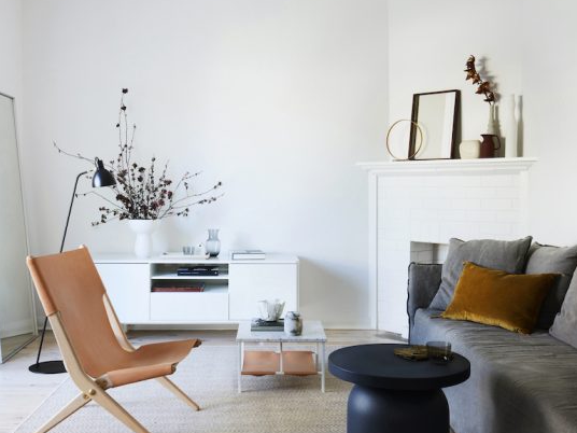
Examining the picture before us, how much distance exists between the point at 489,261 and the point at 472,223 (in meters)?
1.03

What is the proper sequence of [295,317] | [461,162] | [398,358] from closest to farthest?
[398,358]
[295,317]
[461,162]

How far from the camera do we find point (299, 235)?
5.35 meters

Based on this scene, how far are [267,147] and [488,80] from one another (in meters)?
1.73

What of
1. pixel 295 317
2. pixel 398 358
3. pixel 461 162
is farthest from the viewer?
pixel 461 162

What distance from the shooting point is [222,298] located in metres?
4.86

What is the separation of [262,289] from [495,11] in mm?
2619

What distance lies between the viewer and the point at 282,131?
17.4 feet

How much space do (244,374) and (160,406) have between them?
0.53 m

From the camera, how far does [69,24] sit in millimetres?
5216

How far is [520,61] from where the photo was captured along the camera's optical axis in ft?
15.5

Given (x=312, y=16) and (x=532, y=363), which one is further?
(x=312, y=16)

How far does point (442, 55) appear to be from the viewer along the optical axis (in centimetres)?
501

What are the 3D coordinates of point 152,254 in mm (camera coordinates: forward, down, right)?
(5060, 291, -1039)

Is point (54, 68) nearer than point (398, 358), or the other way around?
point (398, 358)

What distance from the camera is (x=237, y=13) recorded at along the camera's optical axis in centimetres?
527

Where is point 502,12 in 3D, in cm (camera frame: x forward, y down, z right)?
(478, -146, 153)

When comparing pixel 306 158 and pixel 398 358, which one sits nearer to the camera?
pixel 398 358

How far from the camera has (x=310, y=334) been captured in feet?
12.5

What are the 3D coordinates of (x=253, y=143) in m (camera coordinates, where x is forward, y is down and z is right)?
(5.30, -0.58, -0.28)

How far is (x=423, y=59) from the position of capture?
510 cm

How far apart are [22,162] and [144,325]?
161 centimetres

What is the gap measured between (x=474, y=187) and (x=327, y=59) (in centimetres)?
155
